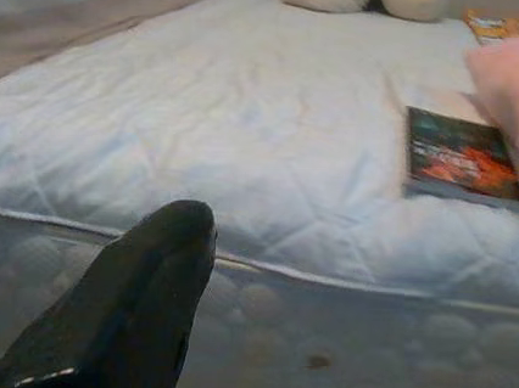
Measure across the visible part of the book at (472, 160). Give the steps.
Actual span ≈ 13.6 cm
Edges: (407, 148), (515, 168)
Span in pixels = sqrt((515 - 407)^2 + (168 - 148)^2) = 110 px
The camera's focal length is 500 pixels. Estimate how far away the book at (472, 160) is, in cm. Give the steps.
Depth = focal length * actual span / span in pixels = 500 * 13.6 / 110 = 61.8 cm
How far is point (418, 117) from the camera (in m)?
0.700
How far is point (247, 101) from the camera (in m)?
0.723
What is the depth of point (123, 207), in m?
0.534
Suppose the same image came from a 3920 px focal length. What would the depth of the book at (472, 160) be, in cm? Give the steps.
Depth = focal length * actual span / span in pixels = 3920 * 13.6 / 110 = 484.7 cm
